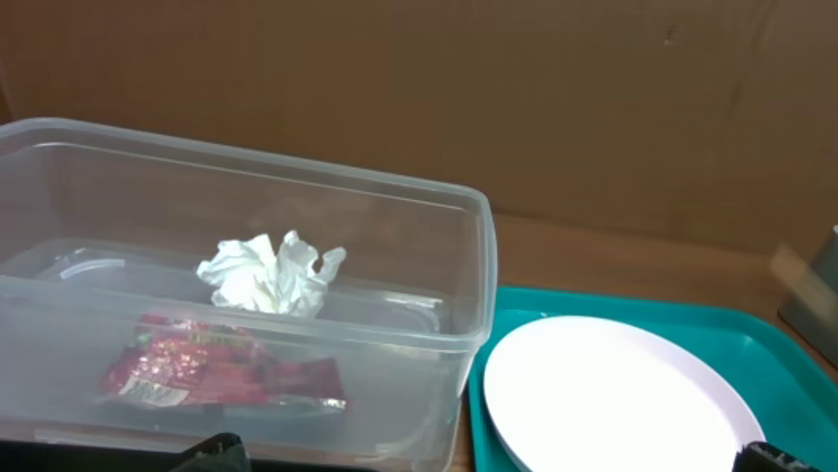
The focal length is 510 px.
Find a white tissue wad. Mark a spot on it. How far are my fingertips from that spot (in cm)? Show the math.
Where the fingertips would meet: at (489, 463), depth ≈ 9.5 cm
White tissue wad: at (265, 282), depth ≈ 32.6 cm
Ahead = object depth - fingertip depth = 32.6 - 9.5 = 23.1 cm
Right of the fingertips ≈ -14.7 cm
Down from the fingertips ≈ -3.5 cm
Straight-line distance = √(ahead² + right² + down²) = √(23.1² + (-14.7)² + (-3.5)²) = 27.6 cm
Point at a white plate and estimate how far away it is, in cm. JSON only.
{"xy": [623, 422], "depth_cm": 33.7}
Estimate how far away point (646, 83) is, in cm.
55.3
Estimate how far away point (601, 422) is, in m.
0.334
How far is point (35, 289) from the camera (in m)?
0.205
